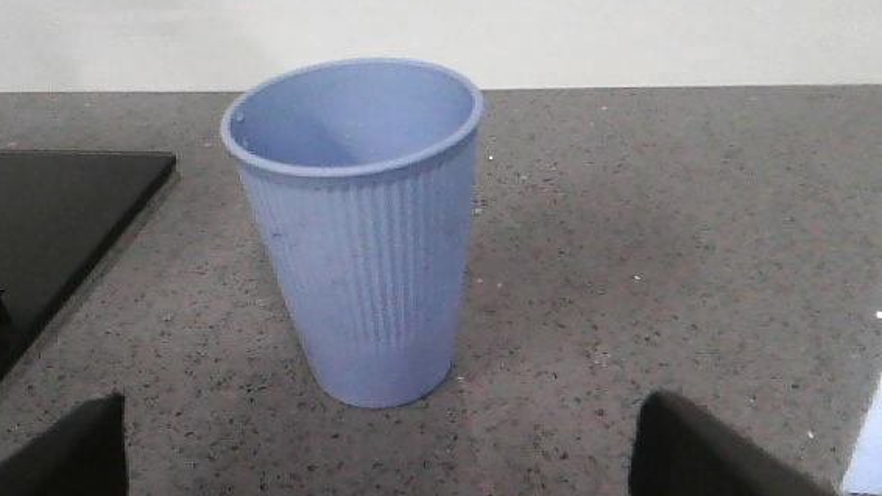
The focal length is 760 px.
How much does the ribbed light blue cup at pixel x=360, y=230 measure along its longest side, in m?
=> 0.118 metres.
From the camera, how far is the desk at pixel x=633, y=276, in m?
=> 0.328 metres.
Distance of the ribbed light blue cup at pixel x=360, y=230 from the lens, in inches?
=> 8.5 inches.
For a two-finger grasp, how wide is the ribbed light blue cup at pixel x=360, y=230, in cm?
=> 6.7 centimetres.
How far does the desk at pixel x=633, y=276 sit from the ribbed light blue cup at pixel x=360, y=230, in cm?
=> 16.0 centimetres.
